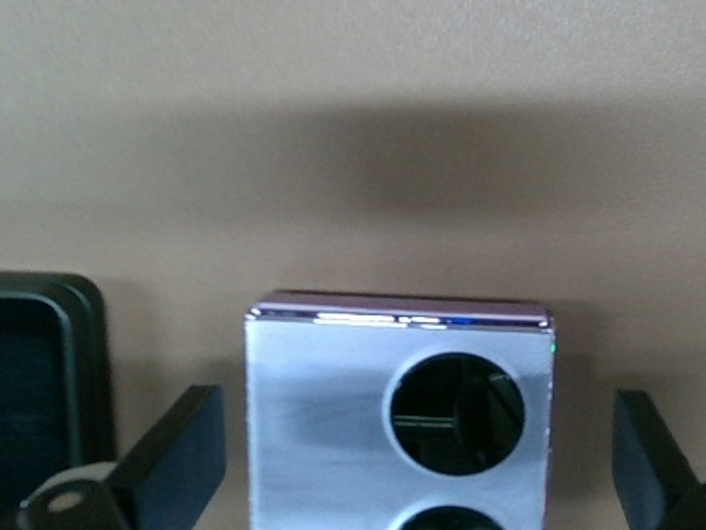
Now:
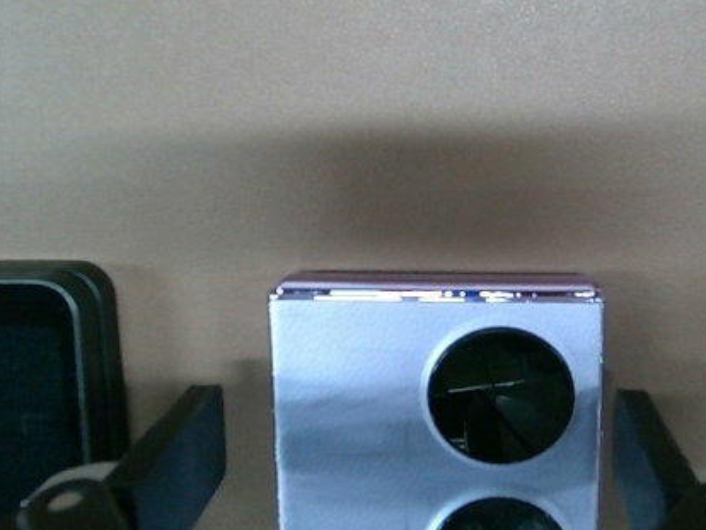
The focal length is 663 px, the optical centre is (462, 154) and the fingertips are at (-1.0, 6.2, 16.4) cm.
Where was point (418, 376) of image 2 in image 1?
[381, 394]
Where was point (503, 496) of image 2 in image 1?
[457, 505]
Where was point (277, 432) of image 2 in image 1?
[250, 440]
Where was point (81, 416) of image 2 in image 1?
[70, 419]
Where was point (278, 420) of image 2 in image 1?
[252, 429]
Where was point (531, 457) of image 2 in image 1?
[483, 470]
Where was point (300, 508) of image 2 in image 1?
[271, 509]
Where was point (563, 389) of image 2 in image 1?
[516, 410]
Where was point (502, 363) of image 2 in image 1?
[462, 383]
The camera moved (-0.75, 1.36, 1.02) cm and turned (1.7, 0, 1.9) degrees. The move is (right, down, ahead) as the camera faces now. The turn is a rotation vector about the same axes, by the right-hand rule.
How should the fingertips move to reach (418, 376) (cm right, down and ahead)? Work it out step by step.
In image 1: (381, 394)
Lens distortion: small
Corrected for the turn = (381, 394) rotated by (-1.7, 0, -1.9) degrees = (389, 419)
Disparity in y = 419 − 376 = 43 px
Pixels from centre = 419 − 154 = 265 px
Depth = (focal length × move down − pixels from centre × move ahead) ÷ disparity = (663 × 1.36 − 265 × 1.02) ÷ 43 = (901.68 − 270.3) ÷ 43 = 631.38 ÷ 43 = 14.7 cm
Right of the camera = (x − centre x) × depth ÷ focal length = (418 − 462) × 14.7 ÷ 663 = -1.0 cm
Down from the camera = (y − centre y) × depth ÷ focal length = (376 − 154) × 14.7 ÷ 663 = 4.9 cm
Offset = (right, down, depth) − fingertips = (-1.0, 4.9, 14.7) − (-1.0, 6.2, 16.4) = (0.0, -1.3, -1.7) cm
Between the fingers? maybe
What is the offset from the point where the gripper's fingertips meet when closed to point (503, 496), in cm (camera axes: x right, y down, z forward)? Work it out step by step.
In image 1: (457, 505)
Lens distortion: small
Corrected for the turn = (457, 505) rotated by (-1.7, 0, -1.9) degrees = (469, 531)
Disparity in y = 531 − 496 = 35 px
Pixels from centre = 531 − 154 = 377 px
Depth = (focal length × move down − pixels from centre × move ahead) ÷ disparity = (663 × 1.36 − 377 × 1.02) ÷ 35 = (901.68 − 384.54) ÷ 35 = 517.14 ÷ 35 = 14.8 cm
Right of the camera = (x − centre x) × depth ÷ focal length = (503 − 462) × 14.8 ÷ 663 = 0.9 cm
Down from the camera = (y − centre y) × depth ÷ focal length = (496 − 154) × 14.8 ÷ 663 = 7.6 cm
Offset = (right, down, depth) − fingertips = (0.9, 7.6, 14.8) − (-1.0, 6.2, 16.4) = (1.9, 1.4, -1.6) cm
Between the fingers? maybe
